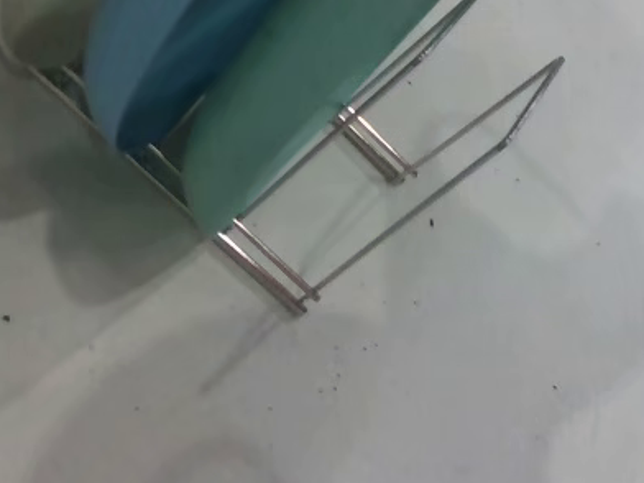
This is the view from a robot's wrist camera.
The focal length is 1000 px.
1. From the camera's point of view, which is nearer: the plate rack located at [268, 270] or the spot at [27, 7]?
spot at [27, 7]
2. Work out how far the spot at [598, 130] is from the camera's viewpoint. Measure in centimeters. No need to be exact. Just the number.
53
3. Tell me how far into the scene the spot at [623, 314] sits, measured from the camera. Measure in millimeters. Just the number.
477
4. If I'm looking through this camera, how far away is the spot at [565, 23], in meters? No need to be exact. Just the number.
0.56
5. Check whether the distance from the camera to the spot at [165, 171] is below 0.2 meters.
no
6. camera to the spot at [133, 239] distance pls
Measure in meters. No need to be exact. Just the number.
0.33
